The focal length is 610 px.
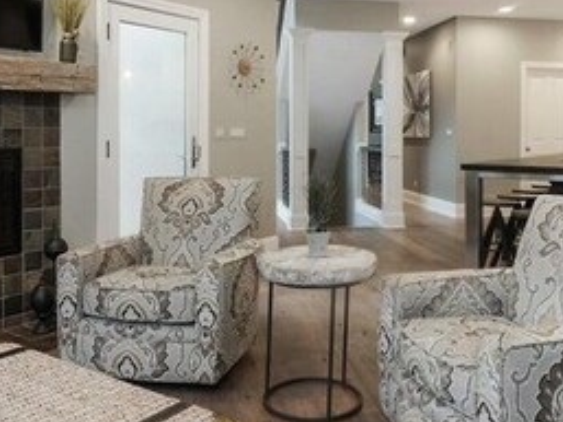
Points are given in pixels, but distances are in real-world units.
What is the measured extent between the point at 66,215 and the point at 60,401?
2561 millimetres

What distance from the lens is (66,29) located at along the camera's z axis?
3.71 m

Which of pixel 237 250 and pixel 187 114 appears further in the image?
pixel 187 114

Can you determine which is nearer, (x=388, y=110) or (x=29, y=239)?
(x=29, y=239)

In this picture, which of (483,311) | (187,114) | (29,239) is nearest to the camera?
(483,311)

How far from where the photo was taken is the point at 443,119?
27.3 ft

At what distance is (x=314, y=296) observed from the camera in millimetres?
4366

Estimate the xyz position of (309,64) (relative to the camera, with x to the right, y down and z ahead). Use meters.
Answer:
(0.38, -1.93, 7.69)

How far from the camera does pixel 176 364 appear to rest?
110 inches

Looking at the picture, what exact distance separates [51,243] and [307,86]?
4.27m

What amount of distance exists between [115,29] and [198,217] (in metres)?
1.72

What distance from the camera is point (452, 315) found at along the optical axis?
2293mm

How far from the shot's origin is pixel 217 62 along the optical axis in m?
4.97

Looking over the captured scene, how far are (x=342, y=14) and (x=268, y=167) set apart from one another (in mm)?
2651

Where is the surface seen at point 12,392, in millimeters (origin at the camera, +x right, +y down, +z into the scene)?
(-684, 454, 1683)

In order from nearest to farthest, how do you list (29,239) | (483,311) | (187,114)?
(483,311) → (29,239) → (187,114)

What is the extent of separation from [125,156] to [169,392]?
2.05 metres

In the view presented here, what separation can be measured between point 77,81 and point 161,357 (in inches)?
72.5

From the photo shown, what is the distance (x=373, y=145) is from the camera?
8648 mm

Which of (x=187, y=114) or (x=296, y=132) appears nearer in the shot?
(x=187, y=114)

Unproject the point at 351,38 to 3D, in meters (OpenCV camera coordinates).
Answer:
(0.88, -2.16, 7.27)

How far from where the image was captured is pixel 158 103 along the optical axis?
4.59m

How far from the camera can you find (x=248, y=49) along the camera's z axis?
5.21 metres
